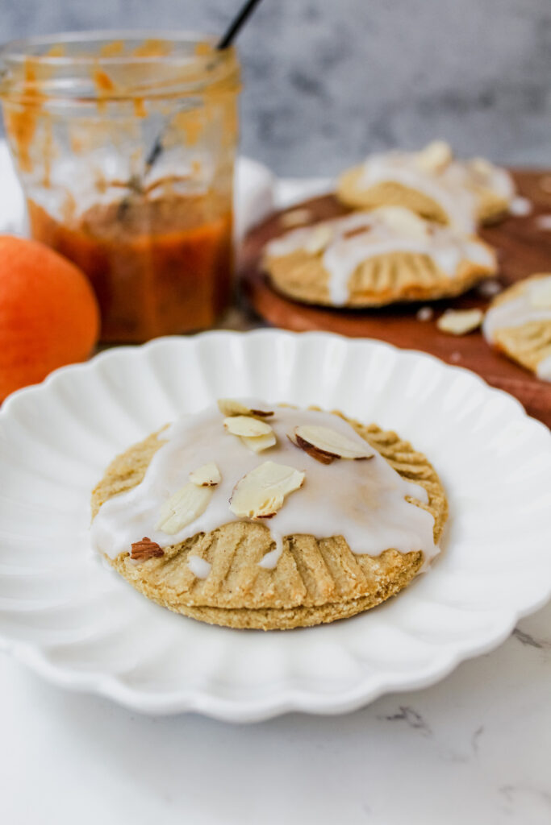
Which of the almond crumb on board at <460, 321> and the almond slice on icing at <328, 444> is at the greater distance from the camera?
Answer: the almond crumb on board
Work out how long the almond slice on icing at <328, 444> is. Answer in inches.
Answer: 0.9 in
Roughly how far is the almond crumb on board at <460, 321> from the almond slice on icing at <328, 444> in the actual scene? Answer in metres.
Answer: 0.136 m
